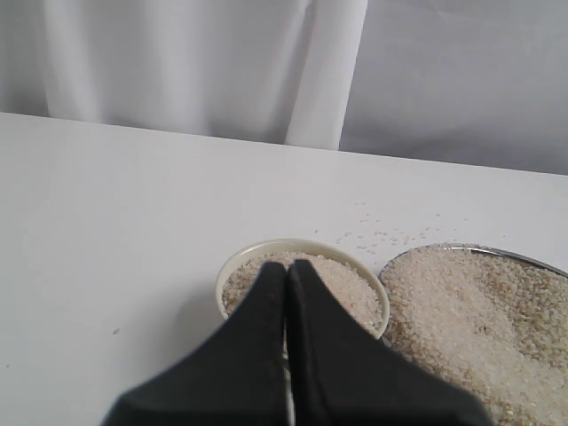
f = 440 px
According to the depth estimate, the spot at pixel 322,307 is 0.090 meters from the camera.
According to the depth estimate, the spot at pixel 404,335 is 0.320 meters from the camera.
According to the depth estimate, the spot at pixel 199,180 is 0.559 meters from the camera.
